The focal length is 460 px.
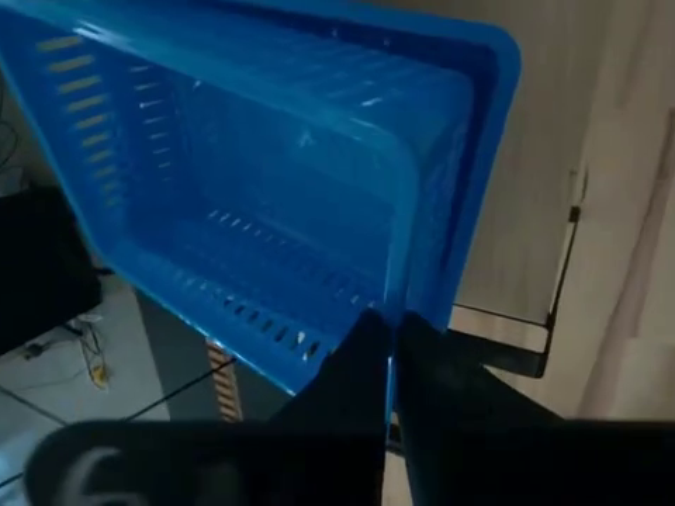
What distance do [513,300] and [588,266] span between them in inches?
2.28

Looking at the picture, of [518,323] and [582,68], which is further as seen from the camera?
[518,323]

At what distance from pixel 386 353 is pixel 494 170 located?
260 millimetres

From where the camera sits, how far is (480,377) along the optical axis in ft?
0.232

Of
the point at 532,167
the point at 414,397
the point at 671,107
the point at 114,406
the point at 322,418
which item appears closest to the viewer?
the point at 322,418

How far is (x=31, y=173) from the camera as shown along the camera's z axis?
1.977 metres

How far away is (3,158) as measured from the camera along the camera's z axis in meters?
2.028

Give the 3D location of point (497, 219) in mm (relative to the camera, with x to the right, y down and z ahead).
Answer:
(114, -24, 322)

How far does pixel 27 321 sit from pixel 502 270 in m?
2.196

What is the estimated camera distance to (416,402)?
0.079 metres

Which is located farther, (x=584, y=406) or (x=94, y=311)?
(x=94, y=311)

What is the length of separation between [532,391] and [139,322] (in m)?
1.977

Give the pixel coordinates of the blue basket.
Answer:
[252, 183]

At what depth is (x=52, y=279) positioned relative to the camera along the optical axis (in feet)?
6.644

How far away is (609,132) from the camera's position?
0.268 meters

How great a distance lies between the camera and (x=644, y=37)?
24.3 centimetres

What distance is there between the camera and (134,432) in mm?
35

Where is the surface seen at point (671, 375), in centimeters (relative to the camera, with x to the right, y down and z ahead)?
(23.1, 8.5, 30.3)
